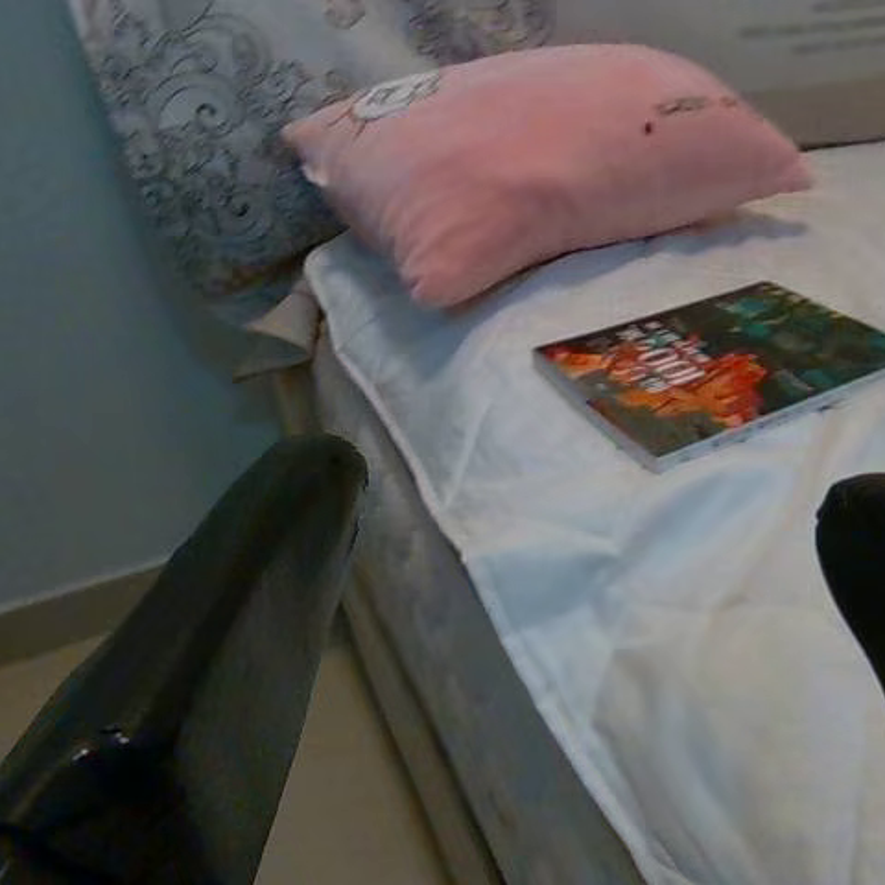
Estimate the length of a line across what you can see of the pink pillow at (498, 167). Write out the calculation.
Actual size ≈ 32.5 cm
Opposite edges: (344, 218), (731, 92)
Size in the image = sqrt((731 - 344)^2 + (218 - 92)^2) = 407 px
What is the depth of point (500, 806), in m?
0.426
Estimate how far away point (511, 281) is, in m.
0.583
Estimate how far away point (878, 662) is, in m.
0.092
